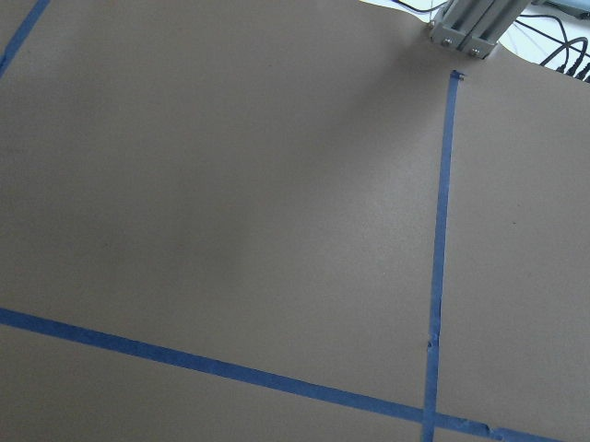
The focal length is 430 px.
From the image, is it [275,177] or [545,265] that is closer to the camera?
[275,177]

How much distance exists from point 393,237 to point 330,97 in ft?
0.488

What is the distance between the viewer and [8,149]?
32.9 cm

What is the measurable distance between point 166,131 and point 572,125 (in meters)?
0.427

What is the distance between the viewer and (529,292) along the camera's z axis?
377mm

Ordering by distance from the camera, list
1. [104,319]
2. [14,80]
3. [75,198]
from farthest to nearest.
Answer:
1. [14,80]
2. [75,198]
3. [104,319]

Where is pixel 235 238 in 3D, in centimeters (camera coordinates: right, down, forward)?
(-4.8, 1.2, 34.1)

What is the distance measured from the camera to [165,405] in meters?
0.289

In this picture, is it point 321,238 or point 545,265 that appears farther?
point 545,265

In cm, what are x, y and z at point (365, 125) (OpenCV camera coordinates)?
(6.7, -9.3, 40.8)

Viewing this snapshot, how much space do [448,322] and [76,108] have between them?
35.2 cm

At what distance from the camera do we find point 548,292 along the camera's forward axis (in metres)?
0.381

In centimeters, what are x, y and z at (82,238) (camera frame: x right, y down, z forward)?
(-15.7, 1.1, 31.7)

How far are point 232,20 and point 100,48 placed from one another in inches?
4.98

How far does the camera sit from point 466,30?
443 mm

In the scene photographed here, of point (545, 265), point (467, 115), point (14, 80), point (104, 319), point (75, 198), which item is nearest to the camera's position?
point (104, 319)

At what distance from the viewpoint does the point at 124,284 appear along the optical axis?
1.021ft

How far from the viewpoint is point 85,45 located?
37.7cm

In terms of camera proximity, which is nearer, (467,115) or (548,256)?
(548,256)

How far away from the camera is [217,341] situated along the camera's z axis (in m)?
0.310

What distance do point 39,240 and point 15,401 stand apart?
0.108m

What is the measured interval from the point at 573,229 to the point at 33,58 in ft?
1.693

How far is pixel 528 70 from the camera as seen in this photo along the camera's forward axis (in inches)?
19.07
